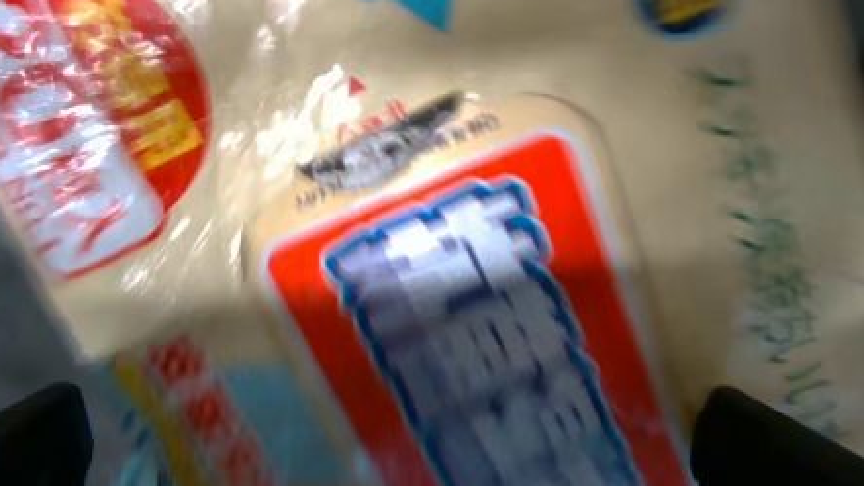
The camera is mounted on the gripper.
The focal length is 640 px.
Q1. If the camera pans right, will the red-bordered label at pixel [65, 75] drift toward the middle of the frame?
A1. no

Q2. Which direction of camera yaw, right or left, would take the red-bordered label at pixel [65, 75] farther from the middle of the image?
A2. right

